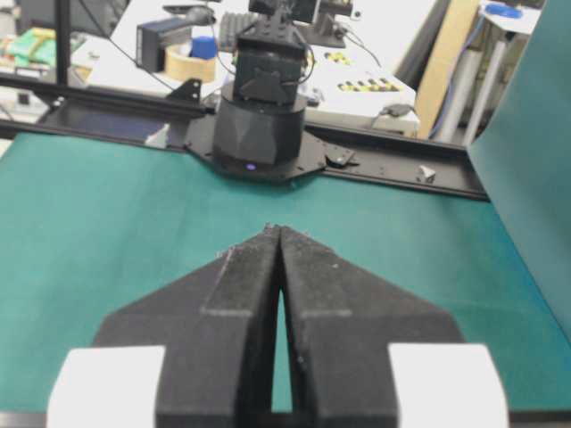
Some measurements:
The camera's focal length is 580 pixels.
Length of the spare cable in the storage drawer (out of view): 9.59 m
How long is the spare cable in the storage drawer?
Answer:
9.59 m
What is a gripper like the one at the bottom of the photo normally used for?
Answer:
Grasping and holding objects
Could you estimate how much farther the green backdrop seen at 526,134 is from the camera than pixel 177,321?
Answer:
63.2cm
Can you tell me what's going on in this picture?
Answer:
A gripper with dark fingers points over a mostly empty green work surface, with the black base of a robot arm and a cluttered white table beyond it.
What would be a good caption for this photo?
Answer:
A robot gripper's view across an empty green work surface.
